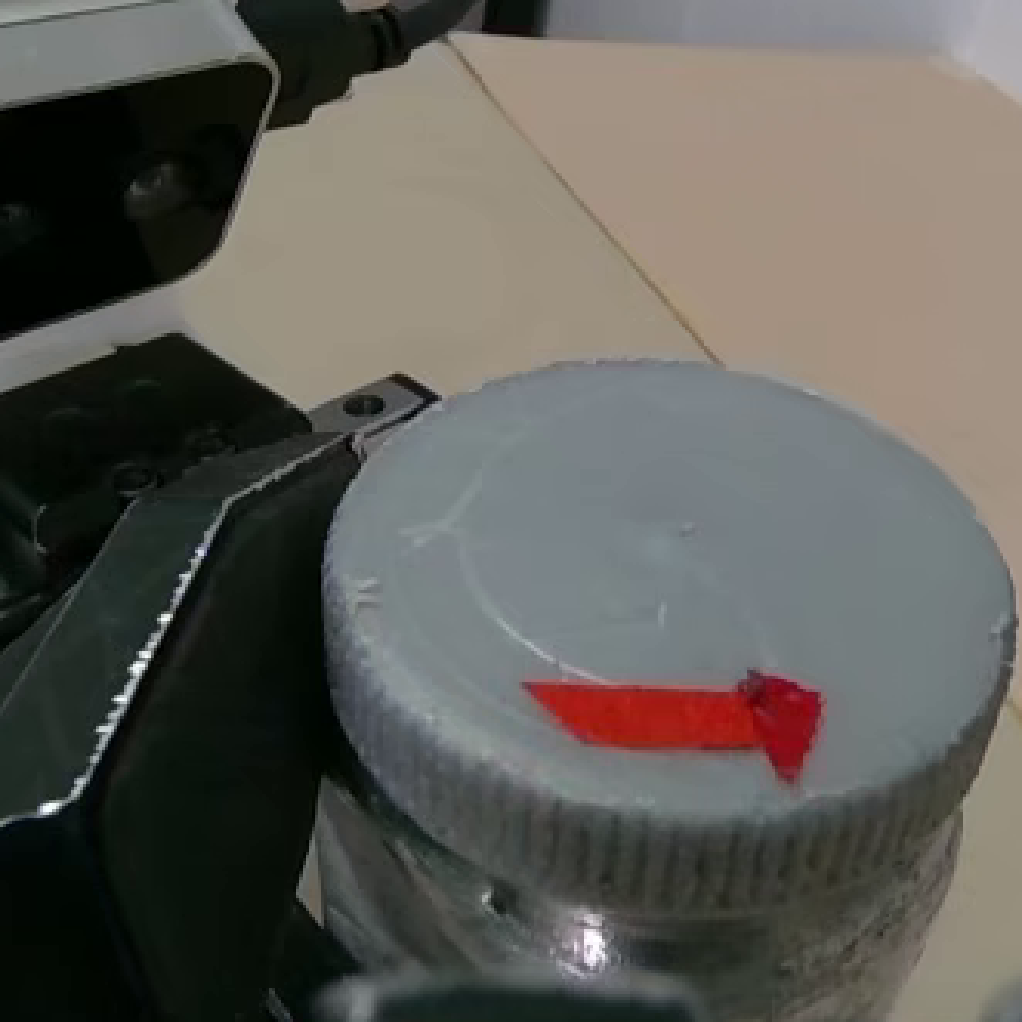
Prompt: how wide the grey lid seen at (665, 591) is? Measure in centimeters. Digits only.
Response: 4

